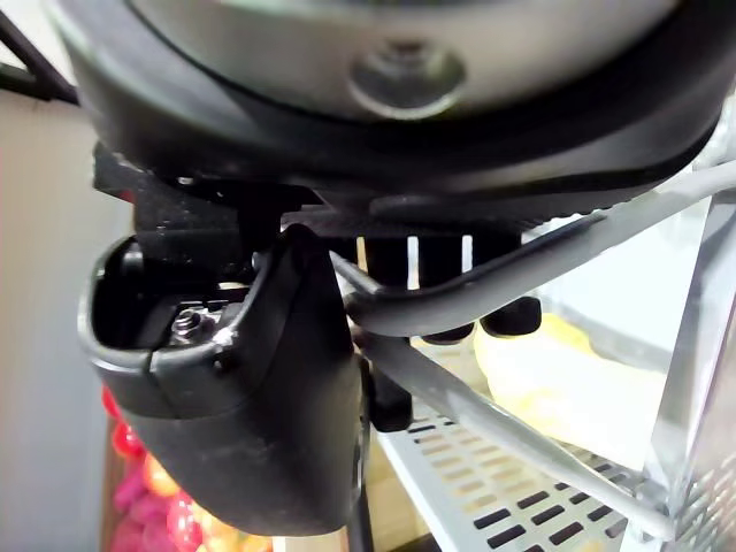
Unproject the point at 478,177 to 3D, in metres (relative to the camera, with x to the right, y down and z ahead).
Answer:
(0.016, -0.016, 0.053)

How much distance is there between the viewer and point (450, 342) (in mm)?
111

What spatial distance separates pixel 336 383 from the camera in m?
0.07

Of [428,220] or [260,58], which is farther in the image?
[428,220]

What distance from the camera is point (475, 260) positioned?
0.11 m

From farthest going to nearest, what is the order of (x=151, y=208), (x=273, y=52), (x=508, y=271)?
(x=508, y=271), (x=151, y=208), (x=273, y=52)

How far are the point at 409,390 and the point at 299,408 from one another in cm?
4.2

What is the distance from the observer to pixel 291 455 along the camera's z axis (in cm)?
6.3

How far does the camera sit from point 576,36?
0.04 metres

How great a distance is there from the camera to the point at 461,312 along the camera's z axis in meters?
0.09

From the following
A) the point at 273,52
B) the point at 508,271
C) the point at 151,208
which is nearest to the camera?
the point at 273,52

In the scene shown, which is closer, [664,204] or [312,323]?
[312,323]

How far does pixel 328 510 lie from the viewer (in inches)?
3.00

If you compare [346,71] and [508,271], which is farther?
[508,271]

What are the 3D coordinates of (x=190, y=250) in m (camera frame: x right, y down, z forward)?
(-0.034, -0.006, 0.063)

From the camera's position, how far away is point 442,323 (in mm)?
90

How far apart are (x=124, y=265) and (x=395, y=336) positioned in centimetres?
6.0

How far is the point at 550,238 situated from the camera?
0.306 ft

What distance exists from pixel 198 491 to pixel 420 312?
0.197 ft

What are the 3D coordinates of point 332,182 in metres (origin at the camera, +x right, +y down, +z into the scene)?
(-0.006, -0.015, 0.053)

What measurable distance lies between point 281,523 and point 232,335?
5.0 centimetres

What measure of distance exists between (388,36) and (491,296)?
0.07 metres
